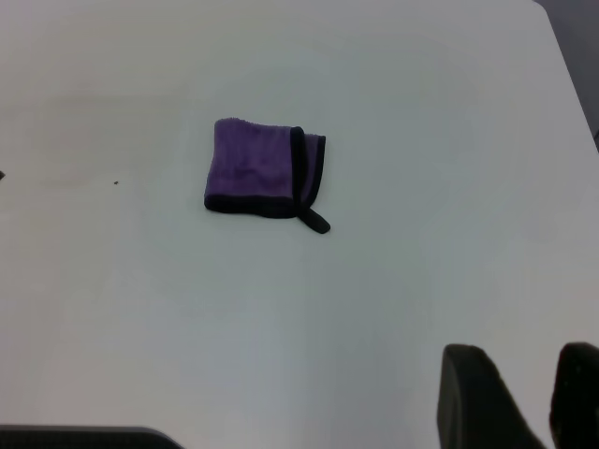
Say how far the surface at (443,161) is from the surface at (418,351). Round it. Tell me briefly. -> The real-world distance between the surface at (443,161) and the surface at (418,351) is approximately 9 in.
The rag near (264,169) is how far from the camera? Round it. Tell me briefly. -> Seen from the camera, the rag near (264,169) lies at a depth of 23 in.
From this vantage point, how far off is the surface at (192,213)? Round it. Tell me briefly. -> The distance from the camera to the surface at (192,213) is 22 in.
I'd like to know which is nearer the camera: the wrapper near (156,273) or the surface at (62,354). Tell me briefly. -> No wrapper in view, so I can't say.
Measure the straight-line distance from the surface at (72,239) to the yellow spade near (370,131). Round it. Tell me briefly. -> There isn't a yellow spade in this view.
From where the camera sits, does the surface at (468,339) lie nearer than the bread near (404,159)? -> I don't see the bread anywhere in the frame.
